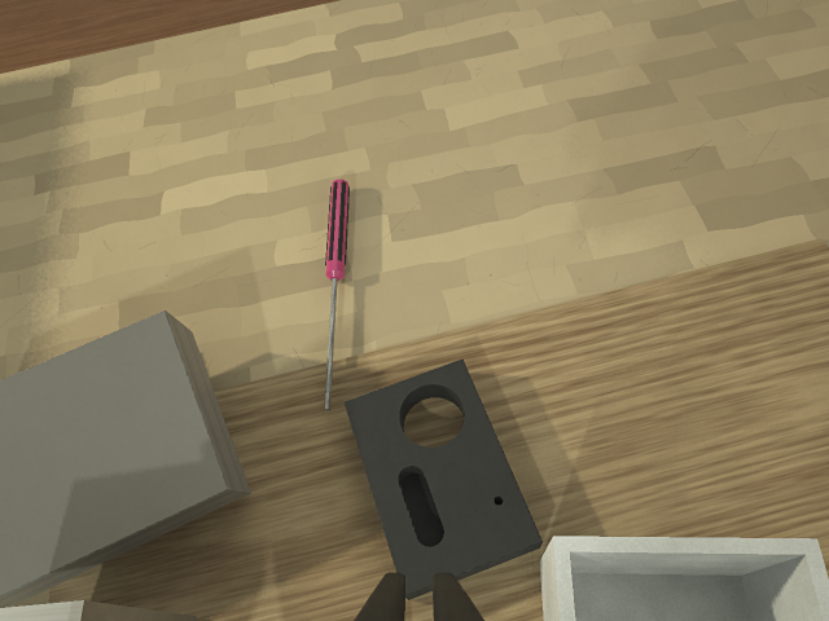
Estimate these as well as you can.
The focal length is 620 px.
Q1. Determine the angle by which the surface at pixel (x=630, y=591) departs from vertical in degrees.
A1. 90

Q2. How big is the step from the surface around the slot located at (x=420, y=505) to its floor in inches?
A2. 0.5

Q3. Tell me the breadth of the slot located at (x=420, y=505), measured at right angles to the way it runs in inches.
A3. 0.5

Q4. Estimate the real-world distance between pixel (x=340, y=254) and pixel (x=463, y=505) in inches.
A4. 6.4

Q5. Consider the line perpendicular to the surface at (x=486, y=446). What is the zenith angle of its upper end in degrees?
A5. 0

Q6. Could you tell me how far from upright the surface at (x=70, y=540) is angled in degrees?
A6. 78

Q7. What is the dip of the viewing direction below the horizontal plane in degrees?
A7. 60

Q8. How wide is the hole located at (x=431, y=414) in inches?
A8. 1.3

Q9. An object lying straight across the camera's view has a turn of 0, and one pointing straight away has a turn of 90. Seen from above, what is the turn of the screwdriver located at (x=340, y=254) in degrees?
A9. 89

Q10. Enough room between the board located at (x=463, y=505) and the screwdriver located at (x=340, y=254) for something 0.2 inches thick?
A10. yes

